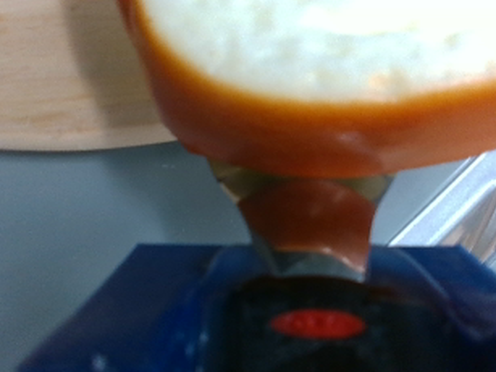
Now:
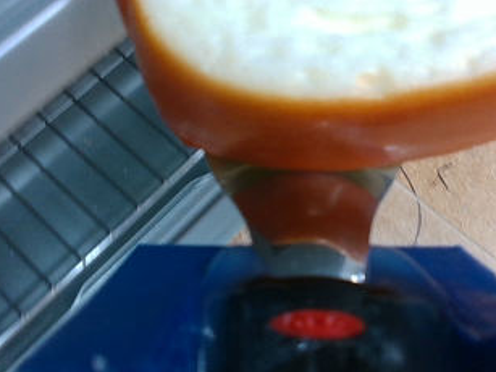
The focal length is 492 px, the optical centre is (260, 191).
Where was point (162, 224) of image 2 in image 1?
out of view
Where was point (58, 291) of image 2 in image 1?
out of view
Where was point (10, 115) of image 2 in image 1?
out of view
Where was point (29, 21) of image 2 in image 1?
out of view
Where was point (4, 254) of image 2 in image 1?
out of view
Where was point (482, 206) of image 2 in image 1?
out of view
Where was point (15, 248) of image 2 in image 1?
out of view
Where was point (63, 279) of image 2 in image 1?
out of view
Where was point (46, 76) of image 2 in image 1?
out of view
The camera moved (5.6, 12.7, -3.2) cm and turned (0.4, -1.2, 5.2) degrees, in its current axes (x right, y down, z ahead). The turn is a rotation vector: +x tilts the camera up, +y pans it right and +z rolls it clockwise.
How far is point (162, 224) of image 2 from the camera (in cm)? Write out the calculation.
Match in image 1: out of view, so can't triangulate
Depth ≈ 27.6 cm
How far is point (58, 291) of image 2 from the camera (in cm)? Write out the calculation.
Match in image 1: out of view, so can't triangulate
Depth ≈ 23.5 cm
